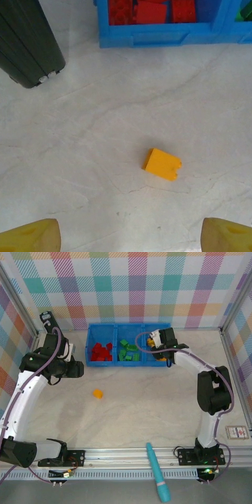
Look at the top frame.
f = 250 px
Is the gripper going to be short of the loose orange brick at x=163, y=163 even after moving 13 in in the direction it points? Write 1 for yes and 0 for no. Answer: 0
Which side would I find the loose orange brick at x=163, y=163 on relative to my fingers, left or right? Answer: right
